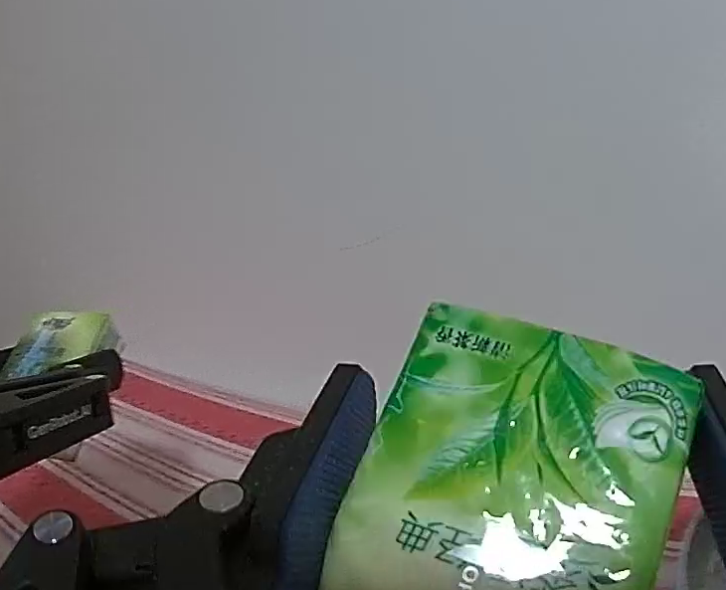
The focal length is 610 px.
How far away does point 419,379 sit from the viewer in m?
0.106

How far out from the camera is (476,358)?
106 mm

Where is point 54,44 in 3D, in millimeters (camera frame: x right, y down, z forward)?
(-264, -185, 428)

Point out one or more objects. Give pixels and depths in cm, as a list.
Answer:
- green tissue pack [506,537]: 8.8 cm

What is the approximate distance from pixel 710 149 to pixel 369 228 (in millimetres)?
187

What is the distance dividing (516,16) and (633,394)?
24.5cm

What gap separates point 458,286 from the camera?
0.330m

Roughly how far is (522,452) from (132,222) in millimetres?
390

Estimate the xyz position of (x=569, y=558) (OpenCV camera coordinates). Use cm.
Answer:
(2.9, 4.1, 8.4)

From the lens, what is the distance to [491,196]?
310mm

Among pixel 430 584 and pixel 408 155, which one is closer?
pixel 430 584

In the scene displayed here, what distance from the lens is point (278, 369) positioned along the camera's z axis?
40.1 centimetres

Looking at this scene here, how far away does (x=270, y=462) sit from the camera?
0.095 metres

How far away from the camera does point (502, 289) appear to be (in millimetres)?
320

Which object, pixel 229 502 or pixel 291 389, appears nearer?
pixel 229 502

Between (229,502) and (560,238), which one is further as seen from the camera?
(560,238)

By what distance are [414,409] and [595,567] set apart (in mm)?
40

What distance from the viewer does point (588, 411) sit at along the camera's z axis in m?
0.096
